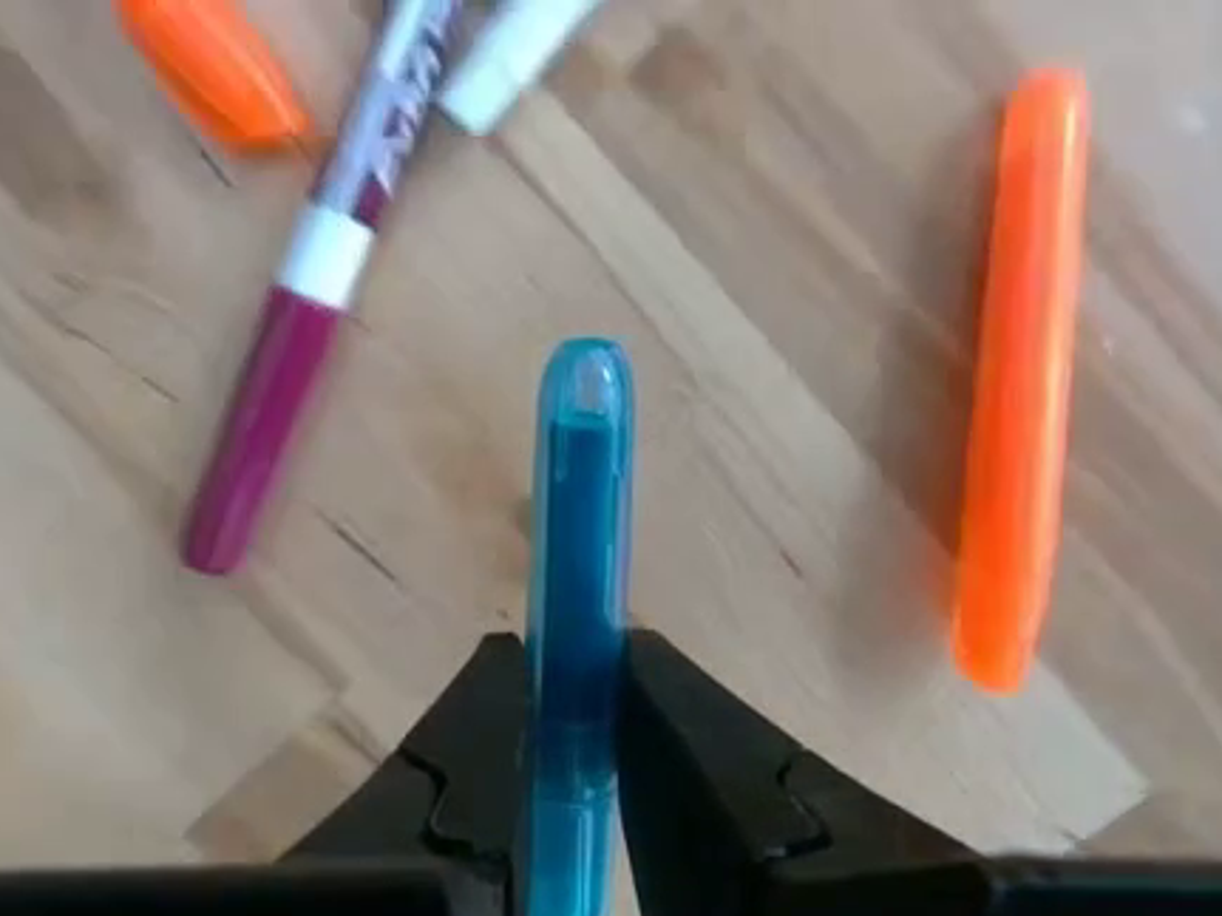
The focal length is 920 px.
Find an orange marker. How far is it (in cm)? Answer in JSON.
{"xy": [1013, 455], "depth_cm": 13.9}
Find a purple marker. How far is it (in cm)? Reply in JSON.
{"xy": [333, 245], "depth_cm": 14.1}
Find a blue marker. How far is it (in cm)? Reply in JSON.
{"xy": [582, 406], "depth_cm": 9.3}
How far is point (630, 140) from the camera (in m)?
0.147
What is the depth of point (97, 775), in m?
0.176
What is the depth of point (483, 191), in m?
0.150
